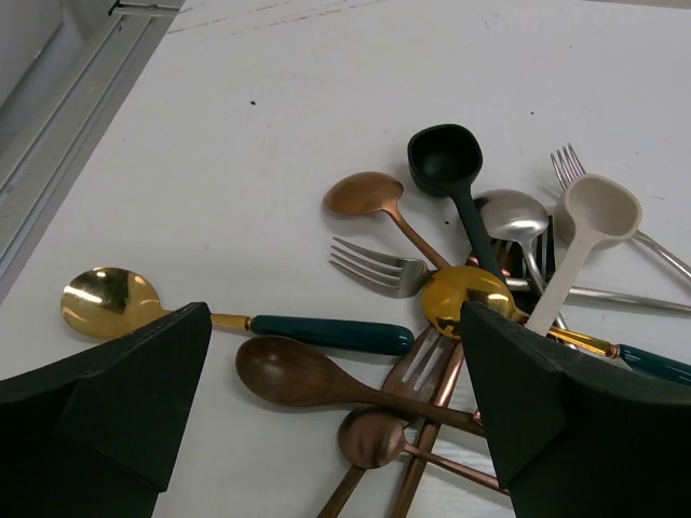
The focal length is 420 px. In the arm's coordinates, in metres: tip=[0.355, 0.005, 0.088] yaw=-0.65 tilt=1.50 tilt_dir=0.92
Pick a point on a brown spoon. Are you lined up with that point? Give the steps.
Brown spoon: at (287, 372)
Where the gripper would land if lowered vertically: (332, 376)
Error right in the picture ≈ -0.021 m
Error up in the picture ≈ 0.001 m
Picture right, in the arm's axes = (cos(yaw), sin(yaw)) = (cos(-0.65), sin(-0.65)) = (0.796, -0.605)
Picture up, in the arm's axes = (-sin(yaw), cos(yaw)) = (0.605, 0.796)
Move = error right · picture right + error up · picture up = -0.021 · (0.796, -0.605) + 0.001 · (0.605, 0.796) = (-0.016, 0.014) m
New position = tip + move = (0.355, 0.005) + (-0.016, 0.014) = (0.339, 0.019) m
Length of the move = √((-0.016)² + 0.014²) = 0.021 m
Lined up (within 0.02 m)? 0.021 ≥ 0.02, so no
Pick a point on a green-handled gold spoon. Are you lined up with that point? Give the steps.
Green-handled gold spoon: at (108, 300)
Where the gripper would land if lowered vertically: (332, 376)
Error right in the picture ≈ -0.116 m
Error up in the picture ≈ 0.037 m
Picture right, in the arm's axes = (cos(yaw), sin(yaw)) = (cos(-0.65), sin(-0.65)) = (0.796, -0.605)
Picture up, in the arm's axes = (-sin(yaw), cos(yaw)) = (0.605, 0.796)
Move = error right · picture right + error up · picture up = -0.116 · (0.796, -0.605) + 0.037 · (0.605, 0.796) = (-0.070, 0.100) m
New position = tip + move = (0.355, 0.005) + (-0.070, 0.100) = (0.285, 0.105) m
Length of the move = √((-0.070)² + 0.100²) = 0.122 m
Lined up (within 0.02 m)? 0.122 ≥ 0.02, so no
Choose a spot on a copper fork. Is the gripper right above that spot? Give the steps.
Copper fork: at (428, 362)
Where the gripper would land if lowered vertically: (332, 376)
Error right in the picture ≈ 0.049 m
Error up in the picture ≈ 0.011 m
Picture right, in the arm's axes = (cos(yaw), sin(yaw)) = (cos(-0.65), sin(-0.65)) = (0.796, -0.605)
Picture up, in the arm's axes = (-sin(yaw), cos(yaw)) = (0.605, 0.796)
Move = error right · picture right + error up · picture up = 0.049 · (0.796, -0.605) + 0.011 · (0.605, 0.796) = (0.046, -0.021) m
New position = tip + move = (0.355, 0.005) + (0.046, -0.021) = (0.401, -0.016) m
Length of the move = √(0.046² + (-0.021)²) = 0.051 m
Lined up (within 0.02 m)? 0.051 ≥ 0.02, so no
